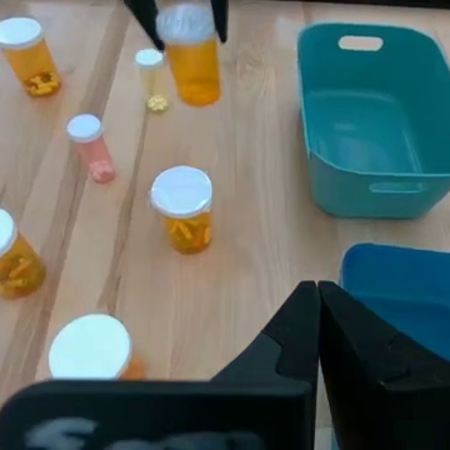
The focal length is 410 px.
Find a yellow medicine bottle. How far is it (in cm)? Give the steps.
Position in the image: (16, 33)
Opposite edges: (12, 66), (45, 45)
Span in pixels = √((45 - 12)² + (66 - 45)²) = 39 px
Real span ≈ 4.0 cm
Depth = focal length × real span / span in pixels = 410 × 4.0 / 39 = 42.1 cm
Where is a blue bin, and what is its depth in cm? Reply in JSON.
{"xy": [446, 295], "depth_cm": 32.4}
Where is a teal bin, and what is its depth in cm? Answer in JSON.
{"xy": [391, 138], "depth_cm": 43.6}
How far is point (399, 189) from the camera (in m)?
0.33
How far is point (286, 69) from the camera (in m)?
0.49
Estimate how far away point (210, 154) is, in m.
0.41
